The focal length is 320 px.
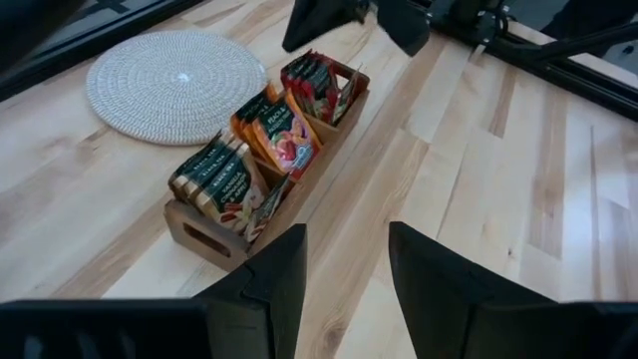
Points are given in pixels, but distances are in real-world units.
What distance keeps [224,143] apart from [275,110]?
0.060 m

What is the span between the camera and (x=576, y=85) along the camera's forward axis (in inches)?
21.83

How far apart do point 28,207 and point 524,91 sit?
2.175 ft

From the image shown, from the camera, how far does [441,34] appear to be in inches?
23.10

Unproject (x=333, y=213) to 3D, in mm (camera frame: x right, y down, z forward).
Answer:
(12, 31, 324)

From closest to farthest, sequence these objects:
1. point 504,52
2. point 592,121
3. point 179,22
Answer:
1. point 179,22
2. point 592,121
3. point 504,52

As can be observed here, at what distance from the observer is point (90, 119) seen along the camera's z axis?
32.9 cm

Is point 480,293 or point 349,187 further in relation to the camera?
point 349,187

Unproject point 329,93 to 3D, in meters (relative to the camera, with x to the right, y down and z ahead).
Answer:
(0.009, -0.097, 0.350)

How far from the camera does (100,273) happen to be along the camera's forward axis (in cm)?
24.9

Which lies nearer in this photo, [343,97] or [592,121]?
[343,97]

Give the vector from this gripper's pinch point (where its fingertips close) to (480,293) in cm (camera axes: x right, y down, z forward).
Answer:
(2.0, 0.2, -4.9)

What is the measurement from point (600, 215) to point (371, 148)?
30.0 centimetres

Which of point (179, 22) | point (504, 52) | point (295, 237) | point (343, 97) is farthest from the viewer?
point (504, 52)

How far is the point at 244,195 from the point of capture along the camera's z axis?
25.4cm

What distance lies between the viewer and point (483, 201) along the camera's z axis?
37.3cm

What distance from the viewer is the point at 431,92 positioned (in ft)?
1.567

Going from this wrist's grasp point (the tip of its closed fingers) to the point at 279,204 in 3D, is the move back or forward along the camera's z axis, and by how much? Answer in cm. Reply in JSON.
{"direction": "forward", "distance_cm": 15.1}

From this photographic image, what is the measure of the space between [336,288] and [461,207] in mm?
176

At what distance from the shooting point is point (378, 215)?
33.3 cm

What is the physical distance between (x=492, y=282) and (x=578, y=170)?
1.626 feet

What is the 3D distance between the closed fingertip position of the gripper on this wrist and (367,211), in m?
0.226

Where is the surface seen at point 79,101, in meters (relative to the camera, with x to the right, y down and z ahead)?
(-0.256, -0.086, 0.338)

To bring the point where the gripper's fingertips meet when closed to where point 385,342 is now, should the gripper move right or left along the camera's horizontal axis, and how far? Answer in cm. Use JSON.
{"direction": "right", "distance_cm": 4.2}

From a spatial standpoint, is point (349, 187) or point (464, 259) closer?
point (464, 259)

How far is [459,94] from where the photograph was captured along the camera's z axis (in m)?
0.488

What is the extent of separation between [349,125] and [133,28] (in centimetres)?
30.8
